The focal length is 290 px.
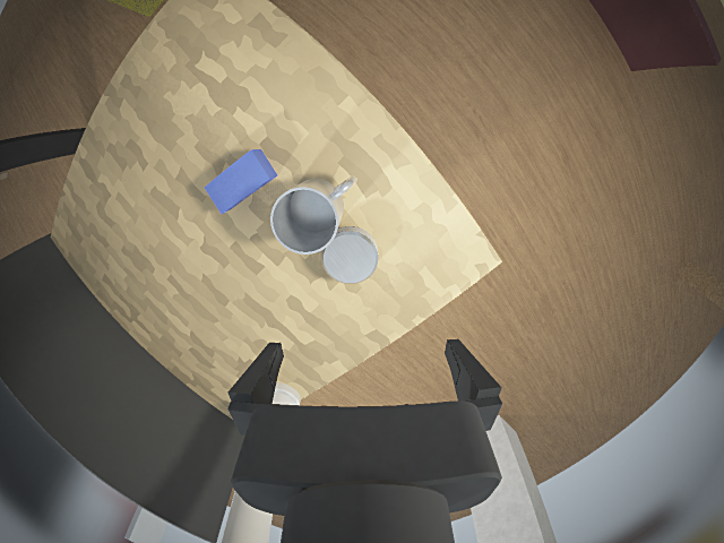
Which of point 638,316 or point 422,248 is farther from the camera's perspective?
point 638,316

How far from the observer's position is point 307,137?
0.390 metres

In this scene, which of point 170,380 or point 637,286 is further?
point 637,286

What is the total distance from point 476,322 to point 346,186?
151.7 cm

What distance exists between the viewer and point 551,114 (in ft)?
3.703

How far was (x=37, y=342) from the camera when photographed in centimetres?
32.2

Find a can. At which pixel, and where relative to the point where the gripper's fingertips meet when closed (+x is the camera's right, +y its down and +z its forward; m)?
[351,256], offset (-0.017, -0.069, 0.256)

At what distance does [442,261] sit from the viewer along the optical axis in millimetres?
467

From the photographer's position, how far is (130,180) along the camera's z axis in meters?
0.406

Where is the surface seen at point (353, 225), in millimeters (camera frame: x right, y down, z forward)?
(-13, -70, 444)

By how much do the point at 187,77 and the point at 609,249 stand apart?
216.2 cm

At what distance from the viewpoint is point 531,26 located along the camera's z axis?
0.934 metres

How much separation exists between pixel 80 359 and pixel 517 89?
1.861m

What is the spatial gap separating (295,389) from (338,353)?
14.9 centimetres

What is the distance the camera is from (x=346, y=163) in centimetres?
40.6

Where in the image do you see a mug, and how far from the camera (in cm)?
(309, 215), 43.4 cm

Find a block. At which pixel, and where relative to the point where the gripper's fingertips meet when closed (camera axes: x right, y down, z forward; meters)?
(240,180), offset (-0.173, -0.175, 0.205)

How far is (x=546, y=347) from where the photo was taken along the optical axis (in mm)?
1723

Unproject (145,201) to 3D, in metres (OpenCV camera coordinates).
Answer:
(-0.396, -0.127, 0.425)
